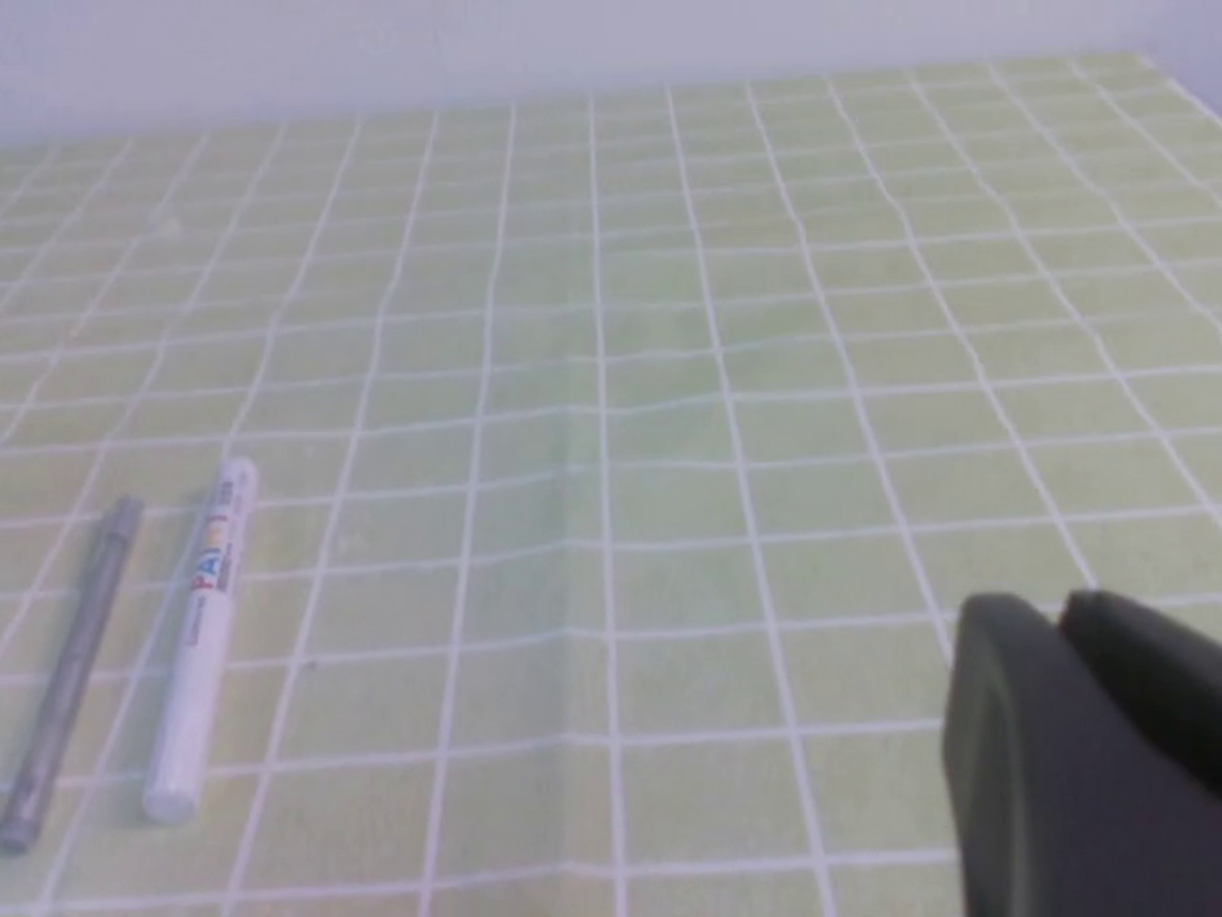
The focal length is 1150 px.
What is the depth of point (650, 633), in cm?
34.3
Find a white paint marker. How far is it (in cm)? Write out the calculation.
Location: (180, 755)
Edges: (179, 635), (228, 646)
Size in pixels = sqrt((228 - 179)^2 + (646 - 635)^2) = 50 px
Physical size ≈ 1.4 cm
Depth = focal length * physical size / size in pixels = 1150 * 1.4 / 50 = 32.2 cm
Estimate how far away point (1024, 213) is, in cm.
55.1
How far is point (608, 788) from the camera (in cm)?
30.0
